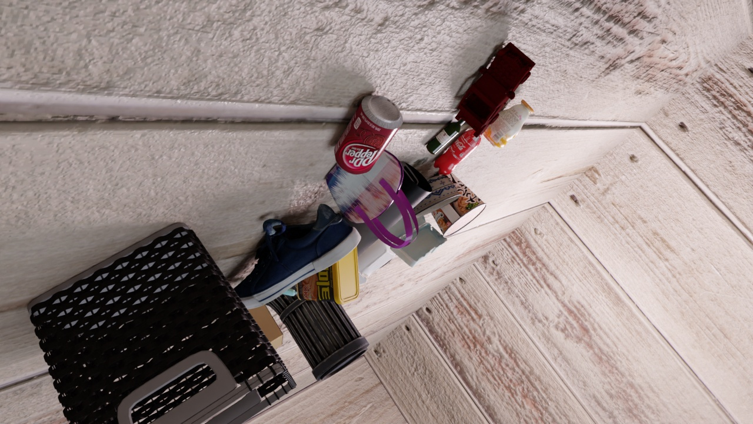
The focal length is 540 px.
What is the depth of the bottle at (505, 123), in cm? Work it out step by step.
Endpoints: (527, 102), (490, 143)
Actual size ≈ 11.5 cm
Size in the image = sqrt((527 - 490)^2 + (143 - 102)^2) = 55 px
Depth = focal length * actual size / size in the image = 540 * 11.5 / 55 = 112.9 cm
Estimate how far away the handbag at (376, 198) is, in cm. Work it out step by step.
Endpoints: (382, 151), (406, 245)
Actual size ≈ 15.4 cm
Size in the image = sqrt((406 - 382)^2 + (245 - 151)^2) = 97 px
Depth = focal length * actual size / size in the image = 540 * 15.4 / 97 = 85.7 cm
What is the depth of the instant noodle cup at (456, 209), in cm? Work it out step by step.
Endpoints: (431, 177), (468, 224)
Actual size ≈ 13.9 cm
Size in the image = sqrt((468 - 431)^2 + (224 - 177)^2) = 60 px
Depth = focal length * actual size / size in the image = 540 * 13.9 / 60 = 125.1 cm
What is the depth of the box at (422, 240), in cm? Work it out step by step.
Endpoints: (394, 253), (430, 224)
Actual size ≈ 10.3 cm
Size in the image = sqrt((430 - 394)^2 + (253 - 224)^2) = 46 px
Depth = focal length * actual size / size in the image = 540 * 10.3 / 46 = 120.9 cm
